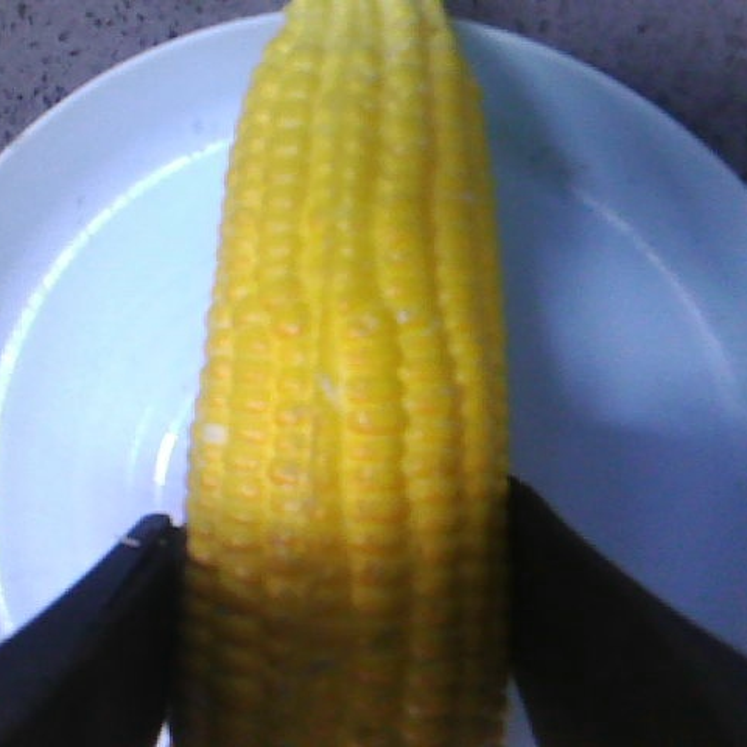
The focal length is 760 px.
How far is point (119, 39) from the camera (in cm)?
16.8
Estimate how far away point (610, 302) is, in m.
0.139
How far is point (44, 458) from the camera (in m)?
0.169
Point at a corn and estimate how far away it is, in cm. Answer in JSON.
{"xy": [346, 576], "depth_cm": 9.6}
